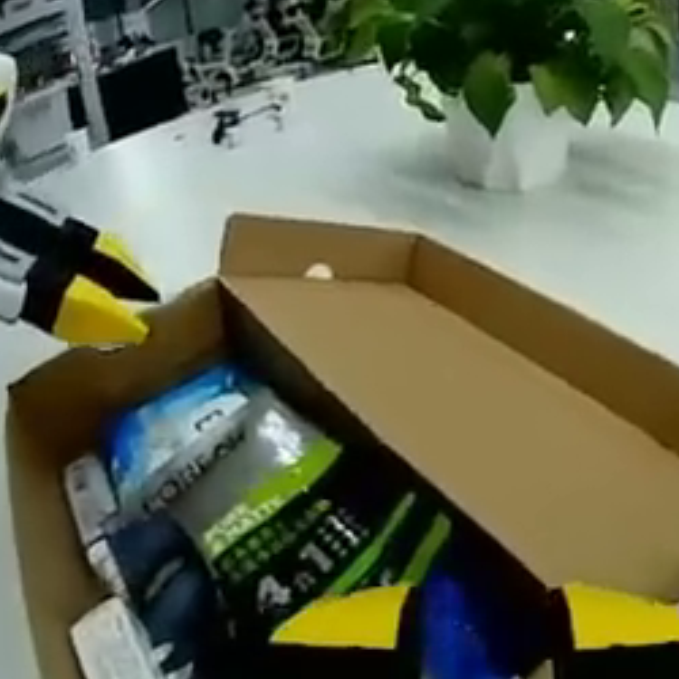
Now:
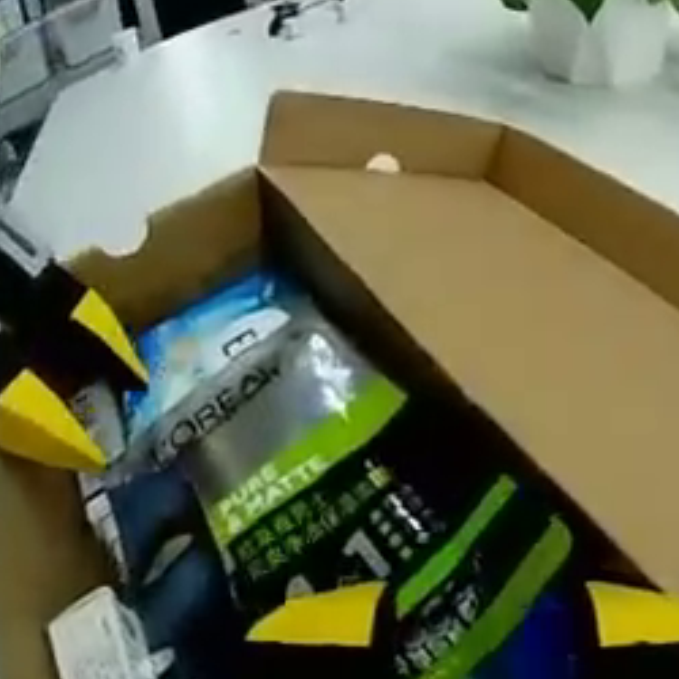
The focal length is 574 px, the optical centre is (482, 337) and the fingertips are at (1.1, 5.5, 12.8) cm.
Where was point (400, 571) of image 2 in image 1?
[340, 565]
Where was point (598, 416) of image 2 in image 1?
[479, 455]
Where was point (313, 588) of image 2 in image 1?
[281, 585]
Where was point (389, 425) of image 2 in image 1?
[329, 469]
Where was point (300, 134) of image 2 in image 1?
[251, 250]
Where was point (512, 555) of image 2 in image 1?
[412, 544]
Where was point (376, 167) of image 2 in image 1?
[313, 274]
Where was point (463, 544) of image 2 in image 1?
[381, 543]
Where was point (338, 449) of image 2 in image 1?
[292, 490]
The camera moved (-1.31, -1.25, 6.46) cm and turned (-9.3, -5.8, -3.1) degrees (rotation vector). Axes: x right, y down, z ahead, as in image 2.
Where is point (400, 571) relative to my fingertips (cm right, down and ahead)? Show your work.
Match in image 1: (340, 565)
Lens distortion: large, but it has little effect on this depth
Without the rotation = (340, 565) rotated by (9.3, 5.8, 3.1) degrees = (397, 454)
Parallax in y = 454 - 571 = -117 px
Pixels from centre = 454 - 337 = 117 px
Depth = (focal length · move down - pixels from centre · move ahead) / parallax = (574 · (-1.25) - 117 · 6.46) / (-117) = (-717.5 - 755.82) / (-117) = -1473.32 / (-117) = 12.6 cm
Right of the camera ≈ -1.9 cm
Down from the camera ≈ 5.5 cm
From the fingertips = (right, down, depth) - fingertips = (-1.9, 5.5, 12.6) - (1.1, 5.5, 12.8) = (-3.0, 0.0, -0.2) cm
Is that point where the fingertips would close? maybe
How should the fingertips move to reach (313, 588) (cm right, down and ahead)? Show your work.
Match in image 1: (281, 585)
Lens distortion: large, but it has little effect on this depth
Without the rotation = (281, 585) rotated by (9.3, 5.8, 3.1) degrees = (343, 467)
Parallax in y = 467 - 588 = -121 px
Pixels from centre = 467 - 337 = 130 px
Depth = (focal length · move down - pixels from centre · move ahead) / parallax = (574 · (-1.25) - 130 · 6.46) / (-121) = (-717.5 - 839.8) / (-121) = -1557.3 / (-121) = 12.9 cm
Right of the camera ≈ -4.2 cm
Down from the camera ≈ 6.3 cm
From the fingertips = (right, down, depth) - fingertips = (-4.2, 6.3, 12.9) - (1.1, 5.5, 12.8) = (-5.3, 0.8, 0.1) cm
Is that point where the fingertips would close? no
